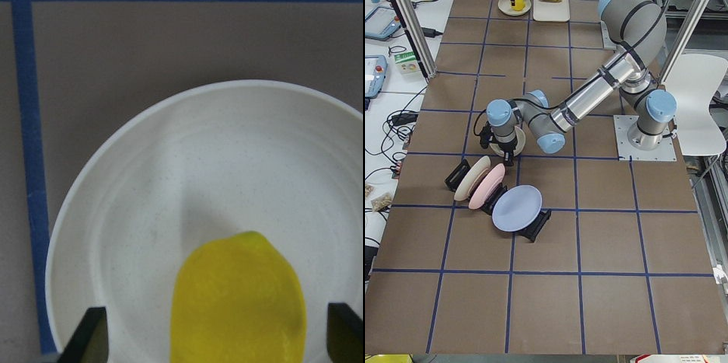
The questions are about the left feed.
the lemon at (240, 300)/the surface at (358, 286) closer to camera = lemon at (240, 300)
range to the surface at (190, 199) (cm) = 19
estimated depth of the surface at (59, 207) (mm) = 196
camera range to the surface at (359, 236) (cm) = 20
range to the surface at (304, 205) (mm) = 199
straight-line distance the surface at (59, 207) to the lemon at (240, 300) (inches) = 4
